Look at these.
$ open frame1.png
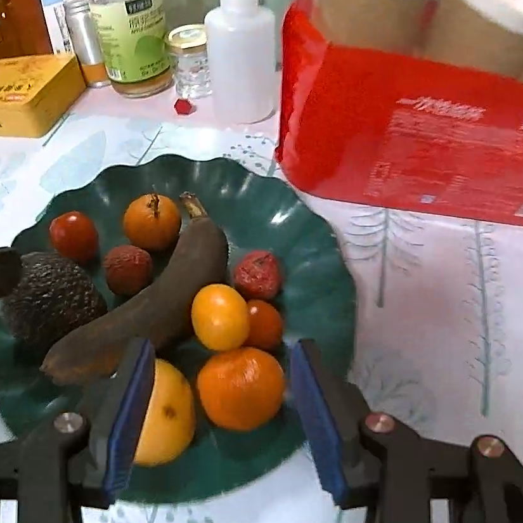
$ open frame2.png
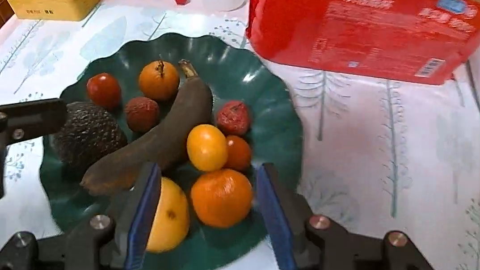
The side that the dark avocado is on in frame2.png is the left.
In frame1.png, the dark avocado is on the left.
